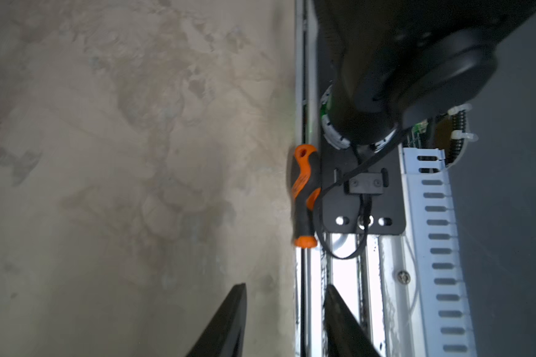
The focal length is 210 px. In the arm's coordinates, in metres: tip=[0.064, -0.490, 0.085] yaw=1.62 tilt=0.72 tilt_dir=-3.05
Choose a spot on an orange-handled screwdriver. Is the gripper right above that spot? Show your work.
Orange-handled screwdriver: at (305, 194)
Spot straight below the gripper: (285, 270)
Offset right in the image ≈ 0.018 m
Offset up in the image ≈ 0.056 m
Image right, in the arm's axes = (cos(yaw), sin(yaw)) = (cos(1.62), sin(1.62)) = (-0.049, 0.999)
Image up, in the arm's axes = (-sin(yaw), cos(yaw)) = (-0.999, -0.049)
Move = offset right × image right + offset up × image up = 0.018 × (-0.049, 0.999) + 0.056 × (-0.999, -0.049) = (-0.057, 0.015) m
Target = tip + move = (0.064, -0.490) + (-0.057, 0.015) = (0.007, -0.475) m
Length of the move = √((-0.057)² + 0.015²) = 0.059 m
Lined up (within 0.02 m)? 0.059 ≥ 0.02, so no
